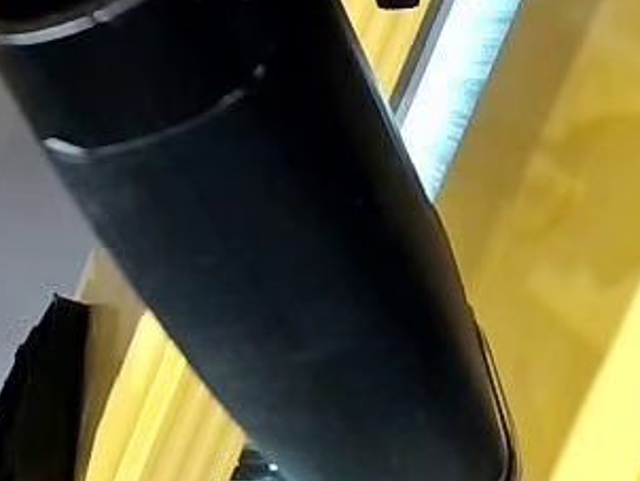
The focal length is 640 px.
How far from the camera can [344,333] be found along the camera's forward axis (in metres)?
0.08

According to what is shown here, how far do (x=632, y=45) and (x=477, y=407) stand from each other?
551 millimetres

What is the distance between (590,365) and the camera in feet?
1.59

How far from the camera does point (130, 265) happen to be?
7.6cm

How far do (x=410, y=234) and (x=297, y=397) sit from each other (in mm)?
25

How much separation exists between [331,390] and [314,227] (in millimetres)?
24

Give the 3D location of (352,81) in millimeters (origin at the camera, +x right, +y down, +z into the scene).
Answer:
(3, -17, 68)

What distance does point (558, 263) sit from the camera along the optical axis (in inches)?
21.56

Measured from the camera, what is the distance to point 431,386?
8.6 cm

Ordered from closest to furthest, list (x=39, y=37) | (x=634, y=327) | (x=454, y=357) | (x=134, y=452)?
1. (x=39, y=37)
2. (x=454, y=357)
3. (x=134, y=452)
4. (x=634, y=327)

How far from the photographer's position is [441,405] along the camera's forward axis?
0.09 metres

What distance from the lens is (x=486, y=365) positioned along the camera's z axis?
0.10 metres

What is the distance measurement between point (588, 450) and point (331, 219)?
470mm

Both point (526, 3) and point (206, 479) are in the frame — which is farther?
point (526, 3)

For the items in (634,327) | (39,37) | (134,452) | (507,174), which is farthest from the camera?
(507,174)

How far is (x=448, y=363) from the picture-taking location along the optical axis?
8.7 cm

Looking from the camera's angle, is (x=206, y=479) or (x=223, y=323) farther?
(x=206, y=479)

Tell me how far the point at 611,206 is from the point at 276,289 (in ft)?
1.64

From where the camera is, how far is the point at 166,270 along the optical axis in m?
0.07

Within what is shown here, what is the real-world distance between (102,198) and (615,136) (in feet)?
1.77

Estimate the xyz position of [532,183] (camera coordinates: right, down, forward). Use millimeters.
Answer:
(207, -56, 603)

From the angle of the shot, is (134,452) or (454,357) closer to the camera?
(454,357)

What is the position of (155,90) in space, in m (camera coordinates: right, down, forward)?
(-0.015, -0.014, 0.061)
